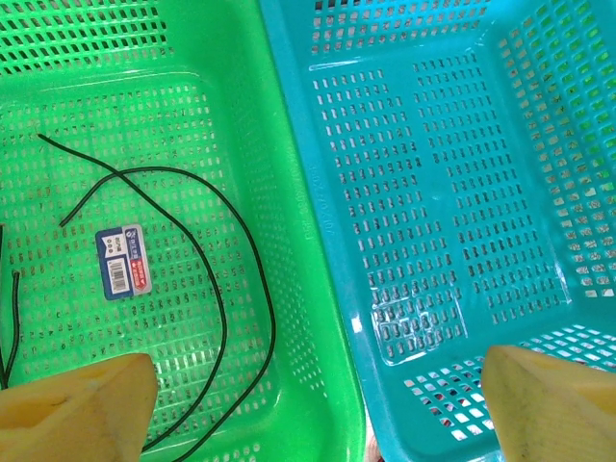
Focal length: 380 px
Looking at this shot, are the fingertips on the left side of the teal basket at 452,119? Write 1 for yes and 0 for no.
1

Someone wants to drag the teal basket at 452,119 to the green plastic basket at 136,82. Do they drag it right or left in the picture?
left

